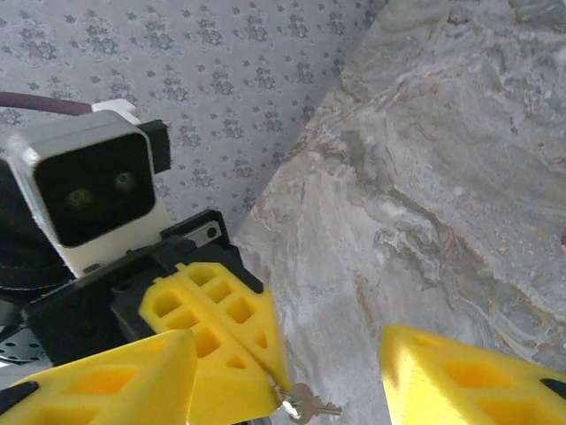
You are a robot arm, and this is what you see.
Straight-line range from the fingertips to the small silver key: 44 millimeters.
